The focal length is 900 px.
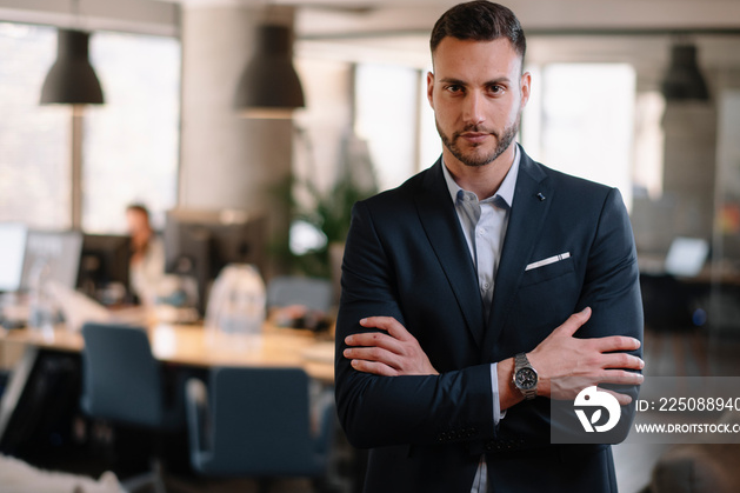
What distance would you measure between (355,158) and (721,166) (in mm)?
3351

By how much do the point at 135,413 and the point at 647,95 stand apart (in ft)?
18.4

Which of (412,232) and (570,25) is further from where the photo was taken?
(570,25)

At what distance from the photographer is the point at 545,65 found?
8369 mm

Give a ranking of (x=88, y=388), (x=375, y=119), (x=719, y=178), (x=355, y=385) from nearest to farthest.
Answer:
1. (x=355, y=385)
2. (x=88, y=388)
3. (x=719, y=178)
4. (x=375, y=119)

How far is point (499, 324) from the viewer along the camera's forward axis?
1.64 meters

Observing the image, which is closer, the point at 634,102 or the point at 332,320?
the point at 332,320

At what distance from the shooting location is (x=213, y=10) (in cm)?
765

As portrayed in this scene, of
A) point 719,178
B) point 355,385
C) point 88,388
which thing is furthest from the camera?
point 719,178

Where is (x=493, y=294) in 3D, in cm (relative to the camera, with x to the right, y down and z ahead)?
(22, 9, 164)

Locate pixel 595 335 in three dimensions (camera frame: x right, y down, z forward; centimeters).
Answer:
(42, 16, 167)

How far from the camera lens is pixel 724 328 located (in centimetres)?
756

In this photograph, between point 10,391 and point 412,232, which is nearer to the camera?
point 412,232

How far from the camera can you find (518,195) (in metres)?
1.70

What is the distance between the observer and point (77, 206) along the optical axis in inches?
307

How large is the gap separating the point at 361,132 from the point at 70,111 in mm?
3067

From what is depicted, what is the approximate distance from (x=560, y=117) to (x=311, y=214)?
8.18 feet

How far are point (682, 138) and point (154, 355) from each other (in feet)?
17.9

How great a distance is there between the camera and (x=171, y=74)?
27.1 feet

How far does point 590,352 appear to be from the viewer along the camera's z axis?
1626 mm

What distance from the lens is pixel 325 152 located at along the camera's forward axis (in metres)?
9.26

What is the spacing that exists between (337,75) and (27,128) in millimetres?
3216

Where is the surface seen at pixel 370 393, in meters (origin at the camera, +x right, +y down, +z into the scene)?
(0.00, 0.27, 1.64)
